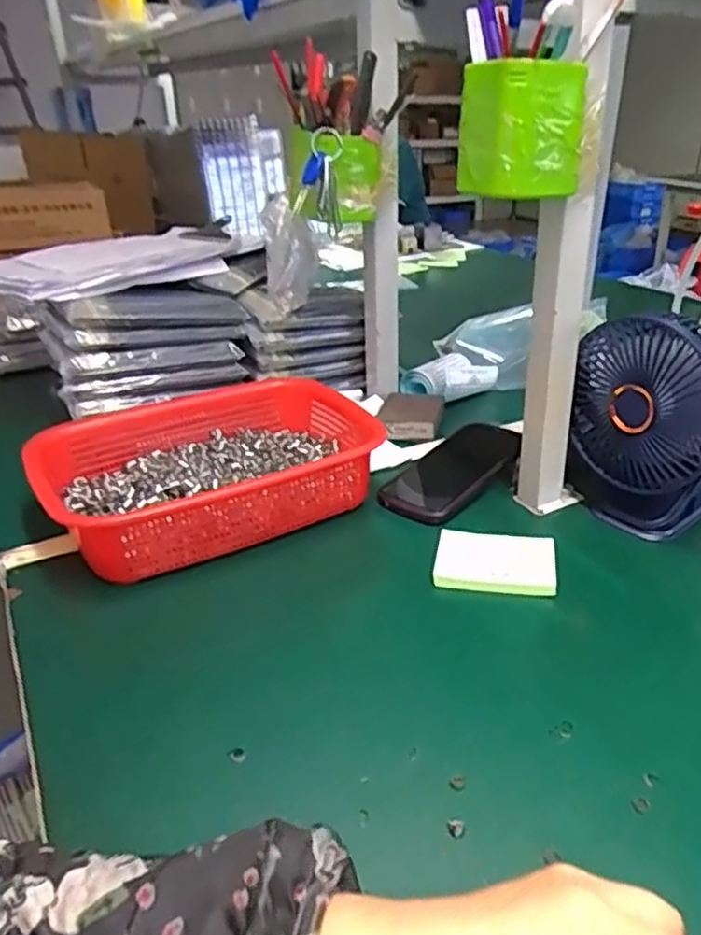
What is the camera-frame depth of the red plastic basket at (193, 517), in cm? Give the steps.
Opposite edges: (41, 508), (385, 433)
Real size parallel to the image plane ≈ 32.6 cm
Apparent size = √((385 − 41)² + (508 − 433)²) = 352 px
Focal length ≈ 690 px
Distance from the camera = focal length × real size / apparent size = 690 × 32.6 / 352 = 63.9 cm
